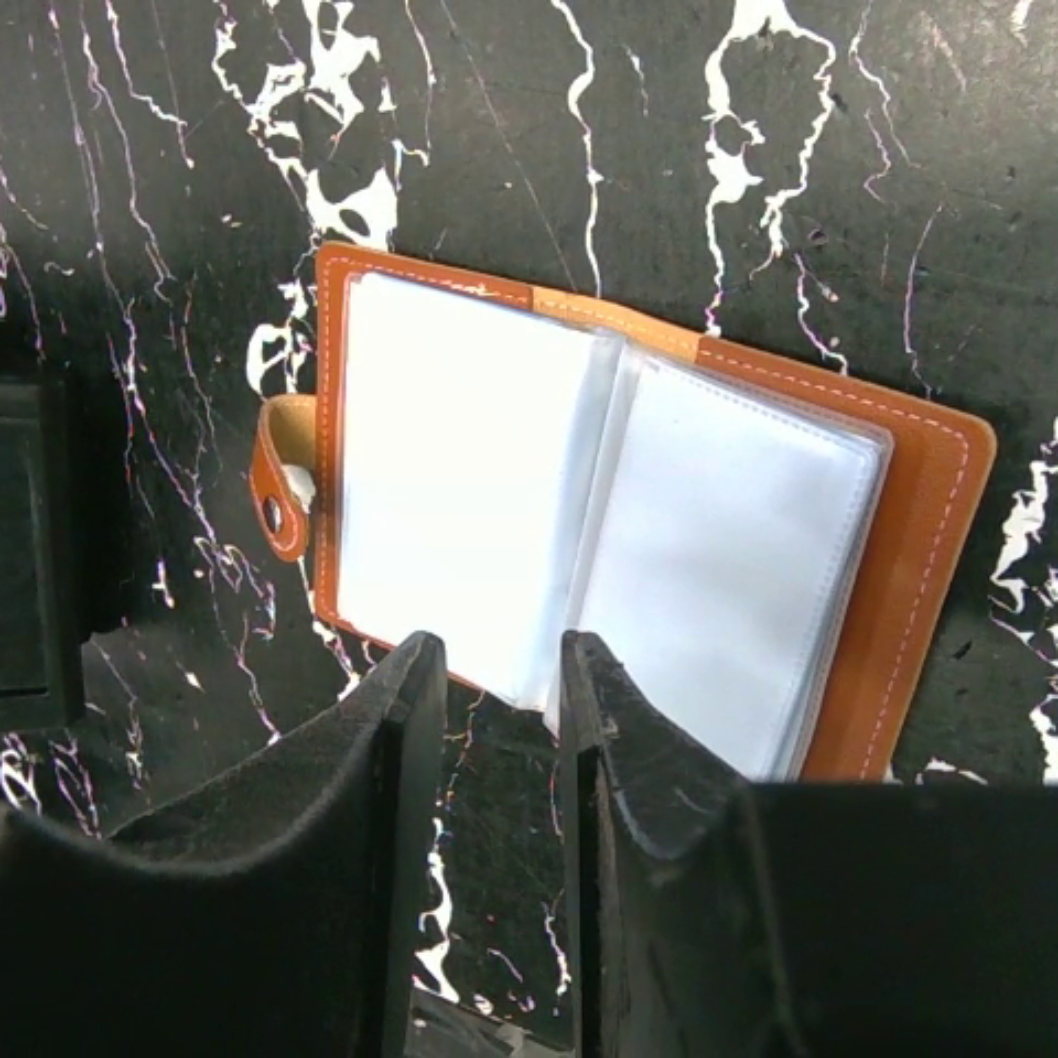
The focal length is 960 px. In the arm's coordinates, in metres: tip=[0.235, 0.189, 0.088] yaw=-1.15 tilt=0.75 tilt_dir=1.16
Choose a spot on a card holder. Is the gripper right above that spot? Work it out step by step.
Card holder: pixel (488, 395)
Going straight down, the gripper lands at: (656, 541)
Gap right in the image ≈ -0.043 m
Gap up in the image ≈ 0.026 m
Image right, in the arm's axes = (cos(yaw), sin(yaw)) = (cos(-1.15), sin(-1.15)) = (0.408, -0.913)
Image up, in the arm's axes = (-sin(yaw), cos(yaw)) = (0.913, 0.408)
Move = gap right × image right + gap up × image up = -0.043 × (0.408, -0.913) + 0.026 × (0.913, 0.408) = (0.006, 0.050) m
Goal = tip + move = (0.235, 0.189) + (0.006, 0.050) = (0.241, 0.239) m
Length of the move = √(0.006² + 0.050²) = 0.050 m
Lined up (within 0.02 m)? 0.050 ≥ 0.02, so no
